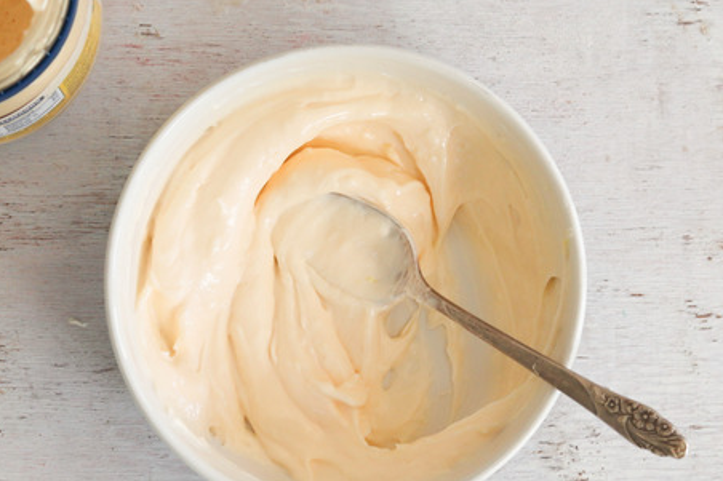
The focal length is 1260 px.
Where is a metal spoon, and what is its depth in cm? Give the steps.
Position in the image: (539, 363)
Opposite edges: (331, 194), (683, 456)
Apparent span = sqrt((683 - 331)^2 + (456 - 194)^2) = 439 px
Physical span ≈ 13.5 cm
Distance from the camera = focal length * physical span / apparent span = 1260 * 13.5 / 439 = 38.7 cm
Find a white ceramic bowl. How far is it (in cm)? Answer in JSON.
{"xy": [154, 186], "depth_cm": 43.4}
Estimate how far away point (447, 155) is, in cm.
44.3
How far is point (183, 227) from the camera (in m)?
0.439
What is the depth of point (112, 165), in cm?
46.5
